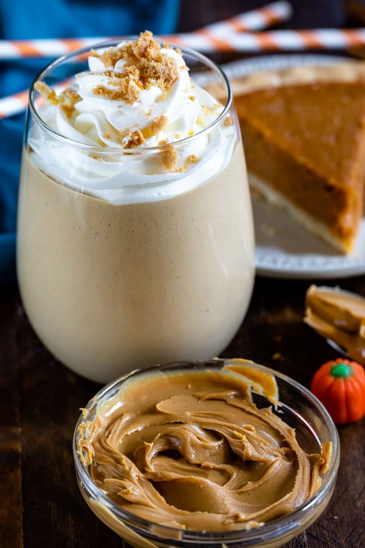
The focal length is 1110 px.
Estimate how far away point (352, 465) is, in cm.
43.3
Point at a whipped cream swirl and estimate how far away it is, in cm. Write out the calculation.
Location: (131, 126)
Edge pixels: (30, 131), (230, 124)
Span in pixels = √((230 - 30)² + (131 - 124)²) = 200 px
Physical span ≈ 7.2 cm
Distance from the camera = focal length × physical span / span in pixels = 1110 × 7.2 / 200 = 40.0 cm
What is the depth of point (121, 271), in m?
0.408
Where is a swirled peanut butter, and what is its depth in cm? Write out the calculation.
Location: (199, 448)
Edge pixels: (79, 433), (325, 464)
Span in pixels = √((325 - 79)² + (464 - 433)²) = 248 px
Physical span ≈ 8.9 cm
Distance from the camera = focal length × physical span / span in pixels = 1110 × 8.9 / 248 = 39.8 cm
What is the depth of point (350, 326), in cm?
47.2
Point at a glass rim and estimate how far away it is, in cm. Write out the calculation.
Location: (223, 534)
Edge pixels: (74, 459), (335, 482)
Span in pixels = √((335 - 74)² + (482 - 459)²) = 262 px
Physical span ≈ 8.7 cm
Distance from the camera = focal length × physical span / span in pixels = 1110 × 8.7 / 262 = 36.9 cm
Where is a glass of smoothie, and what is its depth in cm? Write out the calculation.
Location: (134, 209)
Edge pixels: (134, 37), (134, 366)
Span in pixels = 366 - 37 = 329 px
Physical span ≈ 12.1 cm
Distance from the camera = focal length × physical span / span in pixels = 1110 × 12.1 / 329 = 40.8 cm
